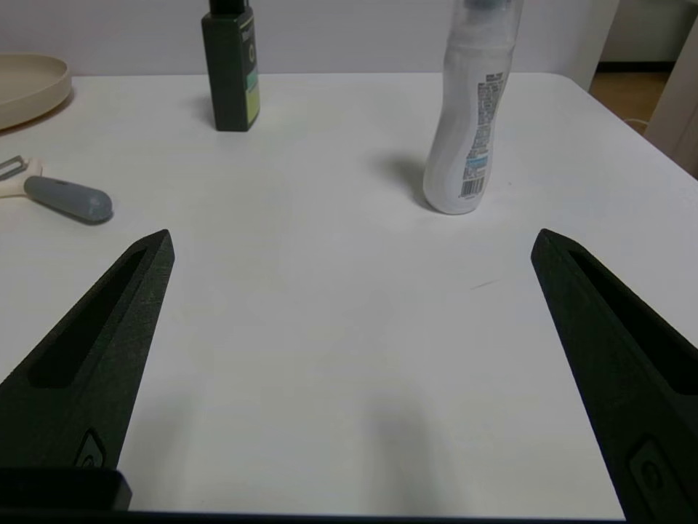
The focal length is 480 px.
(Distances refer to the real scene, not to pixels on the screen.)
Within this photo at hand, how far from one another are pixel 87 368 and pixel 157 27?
24.79 inches

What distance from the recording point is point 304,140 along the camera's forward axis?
0.470m

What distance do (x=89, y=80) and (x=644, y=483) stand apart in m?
0.716

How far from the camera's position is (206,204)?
37.4 cm

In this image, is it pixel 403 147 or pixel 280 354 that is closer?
pixel 280 354

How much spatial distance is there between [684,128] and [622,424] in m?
1.469

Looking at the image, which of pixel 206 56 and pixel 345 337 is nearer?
pixel 345 337

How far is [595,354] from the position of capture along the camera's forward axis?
0.106m

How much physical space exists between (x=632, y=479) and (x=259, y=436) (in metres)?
0.163

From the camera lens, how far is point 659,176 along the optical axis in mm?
427

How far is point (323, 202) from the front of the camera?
38.0 cm

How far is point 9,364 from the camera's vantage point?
244 millimetres

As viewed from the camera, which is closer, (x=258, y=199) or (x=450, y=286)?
(x=450, y=286)

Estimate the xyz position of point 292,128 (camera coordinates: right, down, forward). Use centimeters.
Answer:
(-5.9, -13.9, 49.2)

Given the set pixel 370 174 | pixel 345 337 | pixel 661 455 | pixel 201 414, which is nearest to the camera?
pixel 661 455

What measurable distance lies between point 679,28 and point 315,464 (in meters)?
3.179

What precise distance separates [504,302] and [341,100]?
0.351 m

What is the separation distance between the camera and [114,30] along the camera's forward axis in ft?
1.929

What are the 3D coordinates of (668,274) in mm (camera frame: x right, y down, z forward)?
(206, 8, 323)

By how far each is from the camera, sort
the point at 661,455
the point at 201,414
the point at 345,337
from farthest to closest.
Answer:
the point at 345,337, the point at 201,414, the point at 661,455

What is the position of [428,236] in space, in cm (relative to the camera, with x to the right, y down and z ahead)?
(5.7, -1.9, 34.9)

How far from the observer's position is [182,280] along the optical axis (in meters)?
0.302

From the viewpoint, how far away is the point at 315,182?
40.5cm
